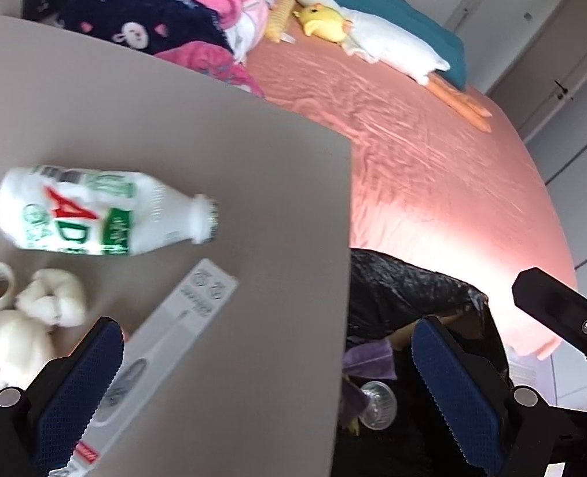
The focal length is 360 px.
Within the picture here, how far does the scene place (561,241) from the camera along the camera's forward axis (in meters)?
1.31

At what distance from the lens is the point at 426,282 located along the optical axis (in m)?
0.48

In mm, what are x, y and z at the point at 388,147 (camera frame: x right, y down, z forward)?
(282, -265, 1010)

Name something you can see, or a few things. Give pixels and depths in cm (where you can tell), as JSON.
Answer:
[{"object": "grey table", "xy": [211, 440], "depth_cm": 17.9}, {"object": "white plastic bottle", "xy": [95, 214], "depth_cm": 18.6}, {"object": "long white carton", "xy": [164, 341], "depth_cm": 17.4}, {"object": "bin", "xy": [413, 324]}]

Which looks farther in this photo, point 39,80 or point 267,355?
point 39,80

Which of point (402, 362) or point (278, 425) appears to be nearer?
point (278, 425)

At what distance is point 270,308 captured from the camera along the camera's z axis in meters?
0.24

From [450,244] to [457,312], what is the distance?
0.47m

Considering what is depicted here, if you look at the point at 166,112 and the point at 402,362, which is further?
the point at 402,362

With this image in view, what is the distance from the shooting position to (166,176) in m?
0.26

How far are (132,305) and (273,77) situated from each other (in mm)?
880

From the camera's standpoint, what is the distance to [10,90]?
0.757 ft

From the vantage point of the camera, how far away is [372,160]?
0.93 meters

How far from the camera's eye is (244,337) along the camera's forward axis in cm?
22.4

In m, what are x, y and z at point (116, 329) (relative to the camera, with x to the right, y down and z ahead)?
(-0.054, 0.029, 0.098)

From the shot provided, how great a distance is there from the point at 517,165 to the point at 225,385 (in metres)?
1.80

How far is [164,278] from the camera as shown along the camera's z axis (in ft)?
0.72

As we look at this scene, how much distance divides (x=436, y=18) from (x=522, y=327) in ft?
8.15
